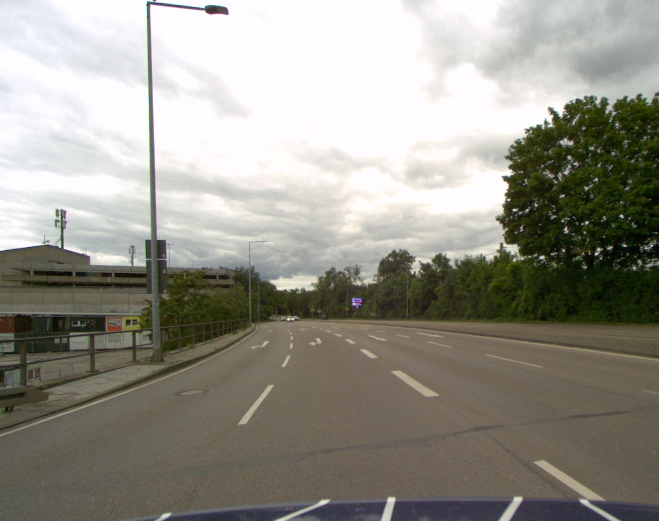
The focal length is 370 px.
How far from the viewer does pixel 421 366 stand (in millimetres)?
10609

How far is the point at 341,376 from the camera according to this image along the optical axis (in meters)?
9.62

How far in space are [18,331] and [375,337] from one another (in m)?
68.6

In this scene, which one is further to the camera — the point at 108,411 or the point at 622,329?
the point at 622,329

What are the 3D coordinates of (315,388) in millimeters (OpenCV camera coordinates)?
(-269, 2874, 8276)

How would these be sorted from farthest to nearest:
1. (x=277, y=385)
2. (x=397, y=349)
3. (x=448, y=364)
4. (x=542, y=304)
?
(x=542, y=304), (x=397, y=349), (x=448, y=364), (x=277, y=385)

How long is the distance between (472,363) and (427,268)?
44591mm

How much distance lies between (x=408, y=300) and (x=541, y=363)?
164ft

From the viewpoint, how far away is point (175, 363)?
1329 cm

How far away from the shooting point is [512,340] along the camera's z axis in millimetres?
15659

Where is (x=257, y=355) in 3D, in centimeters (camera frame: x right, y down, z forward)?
(-289, 406, 1625)

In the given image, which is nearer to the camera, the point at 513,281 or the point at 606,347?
the point at 606,347

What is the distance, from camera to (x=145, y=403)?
799 centimetres

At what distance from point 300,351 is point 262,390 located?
855 centimetres

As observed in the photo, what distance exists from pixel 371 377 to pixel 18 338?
7672cm

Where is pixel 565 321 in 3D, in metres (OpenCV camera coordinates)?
(18.79, 4.66, 26.65)

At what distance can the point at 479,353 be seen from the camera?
12.6m

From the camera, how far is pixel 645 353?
9633 mm

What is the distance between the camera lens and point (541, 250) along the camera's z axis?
952 inches

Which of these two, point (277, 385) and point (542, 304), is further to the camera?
point (542, 304)

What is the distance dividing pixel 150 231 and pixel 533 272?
28.5 m

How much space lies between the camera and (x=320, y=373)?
1031cm

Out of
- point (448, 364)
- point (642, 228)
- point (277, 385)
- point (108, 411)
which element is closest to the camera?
point (108, 411)
